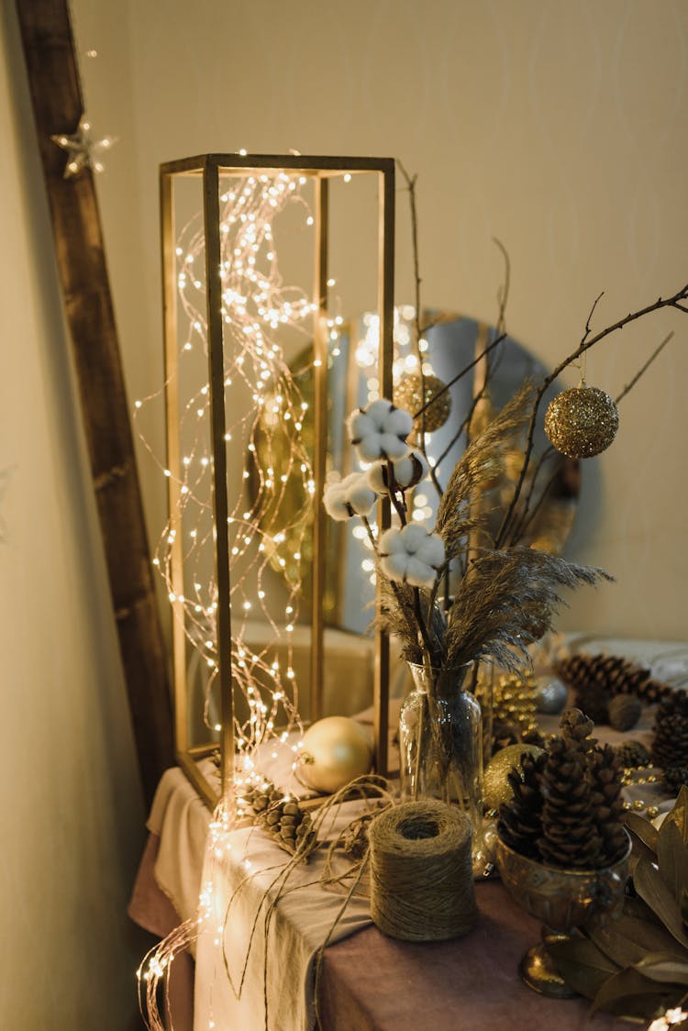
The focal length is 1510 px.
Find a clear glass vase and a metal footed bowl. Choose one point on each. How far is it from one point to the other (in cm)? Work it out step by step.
Clear glass vase: at (445, 746), depth ≈ 129.7 cm
Metal footed bowl: at (557, 905), depth ≈ 112.3 cm
Gap in the image plane ≈ 11.7 cm
Depth gap = 129.7 - 112.3 = 17.4 cm
Distance = √(gap in the image plane² + depth gap²) = √(11.7² + 17.4²) = 21.0 cm
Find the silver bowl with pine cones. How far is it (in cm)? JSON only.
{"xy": [564, 841], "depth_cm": 111.2}
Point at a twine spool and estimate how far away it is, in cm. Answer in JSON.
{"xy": [422, 872], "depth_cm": 117.9}
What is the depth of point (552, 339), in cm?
192.3
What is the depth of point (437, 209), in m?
1.934
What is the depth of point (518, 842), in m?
1.147
